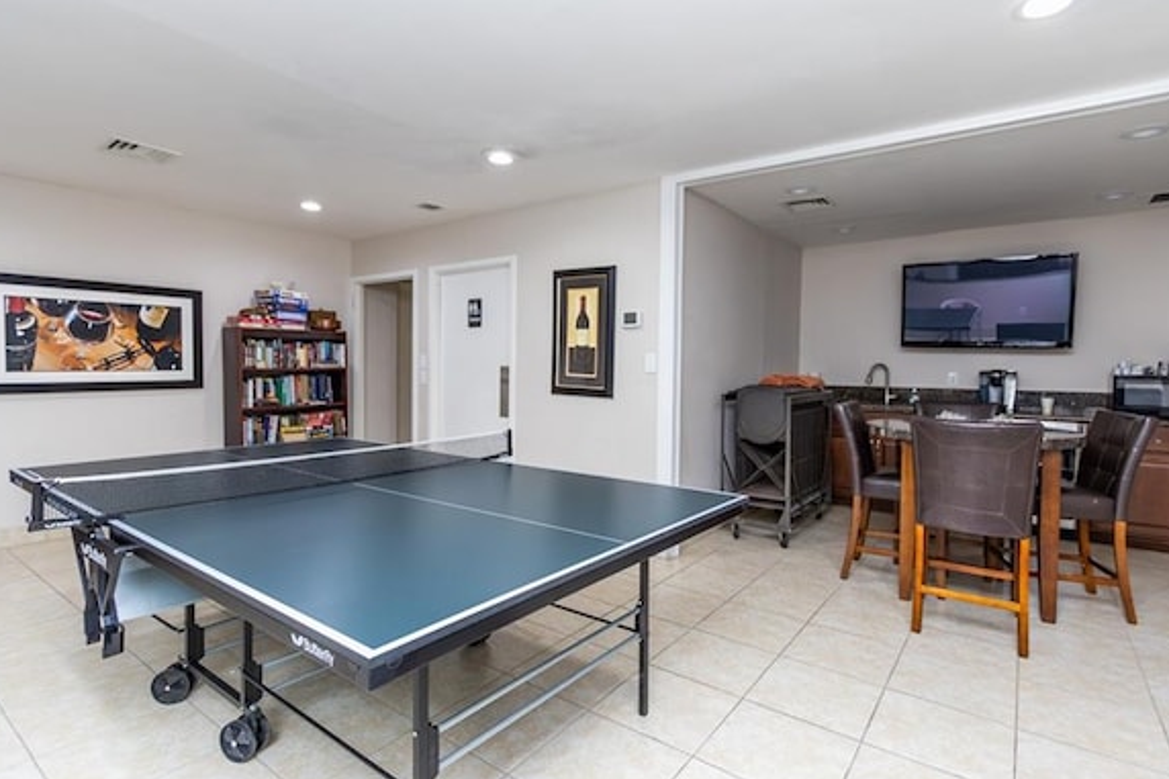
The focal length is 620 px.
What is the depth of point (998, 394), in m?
4.742
